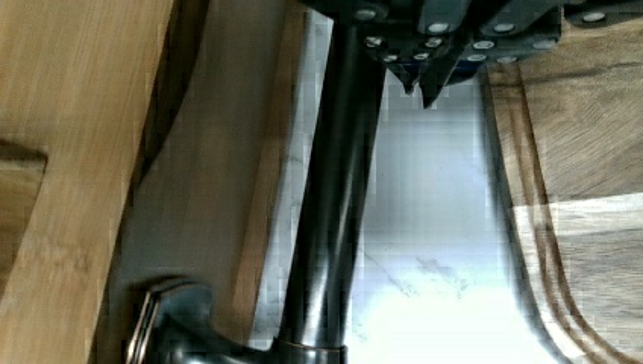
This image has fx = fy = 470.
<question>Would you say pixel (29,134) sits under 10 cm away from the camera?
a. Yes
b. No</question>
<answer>b. No</answer>
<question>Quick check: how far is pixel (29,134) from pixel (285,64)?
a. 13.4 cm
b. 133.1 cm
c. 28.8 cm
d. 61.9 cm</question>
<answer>a. 13.4 cm</answer>
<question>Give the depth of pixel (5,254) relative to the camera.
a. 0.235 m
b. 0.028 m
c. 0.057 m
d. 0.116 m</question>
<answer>d. 0.116 m</answer>
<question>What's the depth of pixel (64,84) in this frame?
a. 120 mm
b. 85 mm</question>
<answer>a. 120 mm</answer>
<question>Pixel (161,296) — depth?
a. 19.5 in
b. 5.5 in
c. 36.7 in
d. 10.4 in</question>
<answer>b. 5.5 in</answer>
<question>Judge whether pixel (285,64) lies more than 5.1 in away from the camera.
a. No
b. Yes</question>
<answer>b. Yes</answer>
